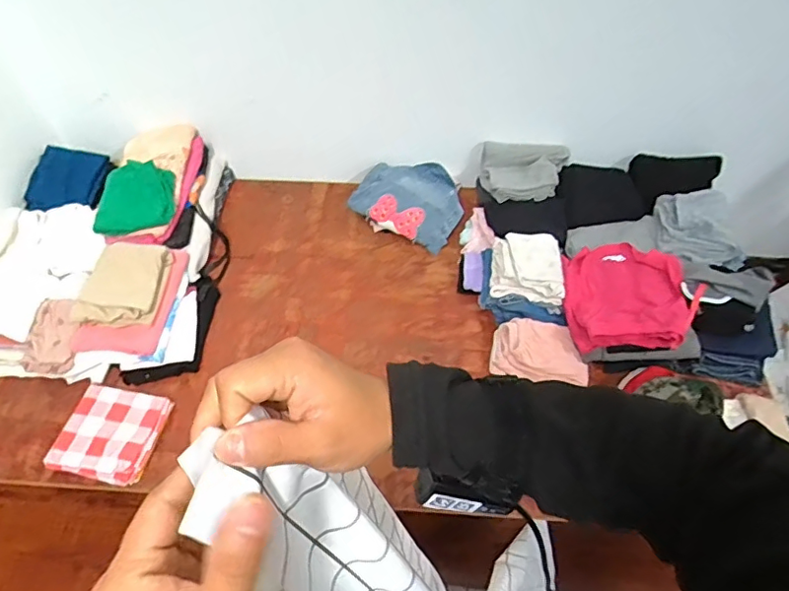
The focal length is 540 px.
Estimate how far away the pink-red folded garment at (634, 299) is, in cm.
109.5
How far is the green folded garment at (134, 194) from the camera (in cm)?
127.7
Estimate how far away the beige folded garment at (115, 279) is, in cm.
119.4
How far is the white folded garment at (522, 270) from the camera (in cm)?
117.1
